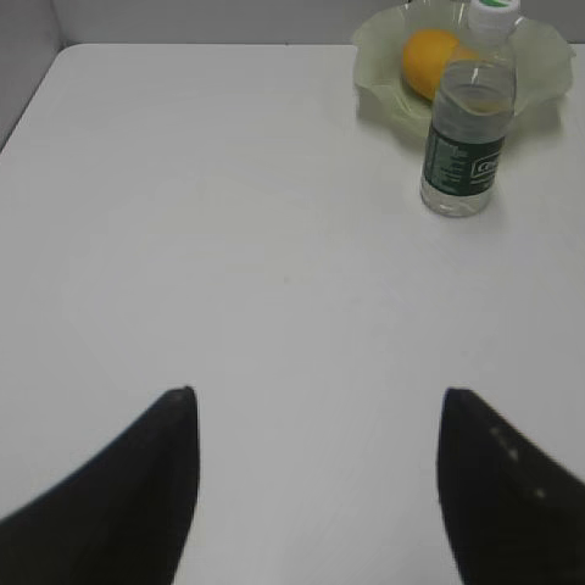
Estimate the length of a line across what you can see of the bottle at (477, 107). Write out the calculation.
True size: about 5.7 cm
Opposite edges: (433, 100), (512, 113)
Size in the image = sqrt((512 - 433)^2 + (113 - 100)^2) = 80 px
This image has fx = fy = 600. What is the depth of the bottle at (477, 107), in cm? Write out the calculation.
Distance from the camera = focal length * true size / size in the image = 600 * 5.7 / 80 = 42.8 cm
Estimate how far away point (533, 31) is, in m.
0.600
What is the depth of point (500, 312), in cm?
43.5
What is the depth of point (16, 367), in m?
0.411
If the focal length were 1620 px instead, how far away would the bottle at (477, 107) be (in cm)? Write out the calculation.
Distance from the camera = focal length * true size / size in the image = 1620 * 5.7 / 80 = 115.4 cm
